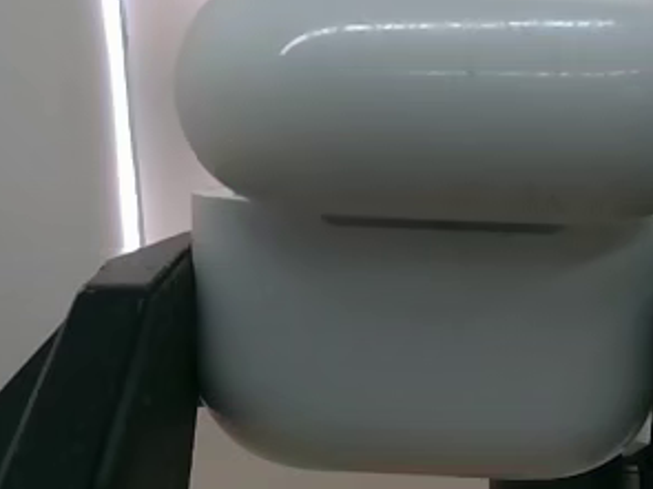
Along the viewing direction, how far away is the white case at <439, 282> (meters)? approx. 0.087 m
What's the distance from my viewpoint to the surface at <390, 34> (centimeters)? approx. 7.4 cm
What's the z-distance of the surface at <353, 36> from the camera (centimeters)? approx. 7.4 cm
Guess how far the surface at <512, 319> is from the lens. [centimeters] approx. 8.7 cm
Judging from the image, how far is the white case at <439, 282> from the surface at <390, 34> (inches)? approx. 1.0 in
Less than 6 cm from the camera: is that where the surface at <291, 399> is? no
